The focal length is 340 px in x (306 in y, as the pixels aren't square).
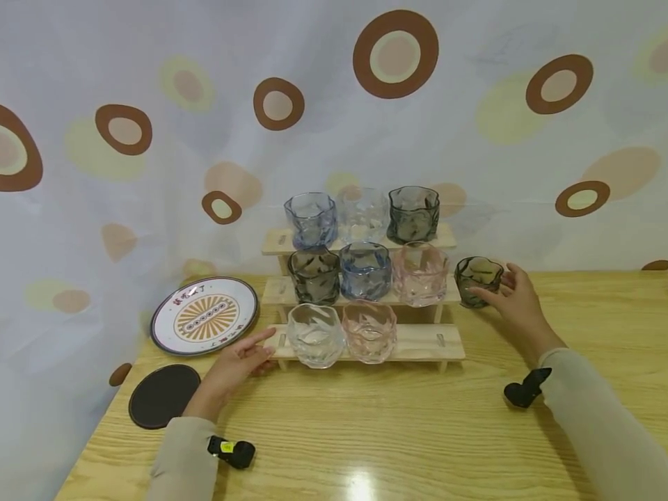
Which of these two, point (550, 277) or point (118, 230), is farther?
point (550, 277)

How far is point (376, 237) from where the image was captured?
528 millimetres

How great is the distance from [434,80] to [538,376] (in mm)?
432

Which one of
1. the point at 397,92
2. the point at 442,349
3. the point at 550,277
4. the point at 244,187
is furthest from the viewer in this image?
the point at 550,277

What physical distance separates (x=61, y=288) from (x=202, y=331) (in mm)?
236

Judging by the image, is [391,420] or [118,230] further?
[118,230]

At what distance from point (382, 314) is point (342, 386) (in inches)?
5.24

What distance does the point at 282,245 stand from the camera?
0.55 meters

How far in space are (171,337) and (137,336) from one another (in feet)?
0.18

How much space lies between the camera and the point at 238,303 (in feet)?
2.17

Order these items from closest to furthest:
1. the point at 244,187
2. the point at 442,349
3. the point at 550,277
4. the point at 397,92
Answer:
the point at 397,92 → the point at 442,349 → the point at 244,187 → the point at 550,277

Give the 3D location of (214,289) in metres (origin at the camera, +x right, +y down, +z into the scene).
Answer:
(-0.241, 0.088, 0.689)

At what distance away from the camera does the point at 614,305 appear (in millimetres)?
596

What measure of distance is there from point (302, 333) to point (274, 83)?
1.275 feet

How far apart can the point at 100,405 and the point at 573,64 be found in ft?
2.73

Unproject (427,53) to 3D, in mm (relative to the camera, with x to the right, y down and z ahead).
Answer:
(111, -261, 417)

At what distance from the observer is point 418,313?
0.69 meters

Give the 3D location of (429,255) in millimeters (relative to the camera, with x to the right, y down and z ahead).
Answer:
(142, 8, 515)

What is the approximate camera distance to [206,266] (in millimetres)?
716

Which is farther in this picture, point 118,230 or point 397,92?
point 118,230

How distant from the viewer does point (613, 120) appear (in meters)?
0.46

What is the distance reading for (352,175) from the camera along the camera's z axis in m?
0.53

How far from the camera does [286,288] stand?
55.0 centimetres
